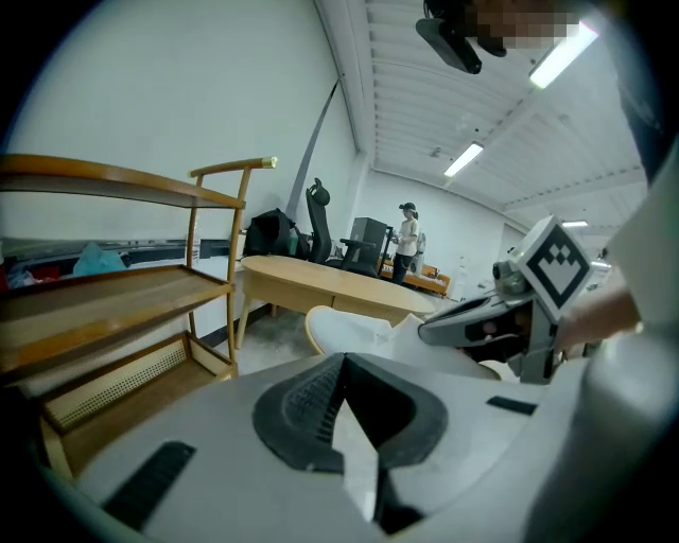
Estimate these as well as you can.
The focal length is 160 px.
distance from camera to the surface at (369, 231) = 2176 mm
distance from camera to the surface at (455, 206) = 3496 mm
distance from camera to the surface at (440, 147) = 2320 mm
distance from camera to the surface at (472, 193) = 3292 mm
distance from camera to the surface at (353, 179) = 3012 mm
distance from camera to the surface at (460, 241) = 3531 mm
